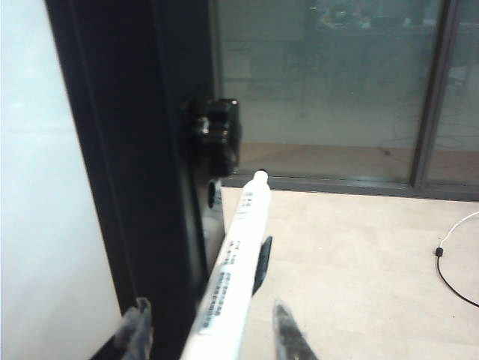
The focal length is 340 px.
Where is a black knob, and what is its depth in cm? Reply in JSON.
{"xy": [218, 130], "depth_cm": 8.8}
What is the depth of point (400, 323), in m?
1.109
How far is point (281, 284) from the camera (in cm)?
125.7
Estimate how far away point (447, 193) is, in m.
1.702
